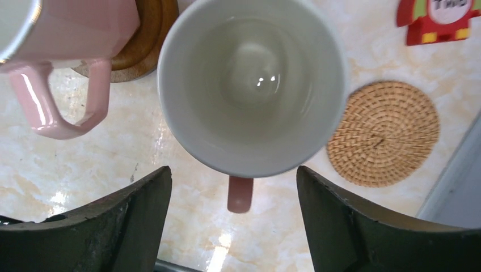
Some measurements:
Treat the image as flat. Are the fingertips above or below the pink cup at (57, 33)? In the image, the fingertips are below the pink cup at (57, 33).
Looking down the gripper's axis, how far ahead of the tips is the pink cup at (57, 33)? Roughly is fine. Around 2 centimetres forward.
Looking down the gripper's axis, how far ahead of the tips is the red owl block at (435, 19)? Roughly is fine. Around 10 centimetres forward.
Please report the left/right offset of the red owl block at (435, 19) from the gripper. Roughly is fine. For the red owl block at (435, 19): 15 centimetres to the right.
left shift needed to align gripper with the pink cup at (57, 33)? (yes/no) yes
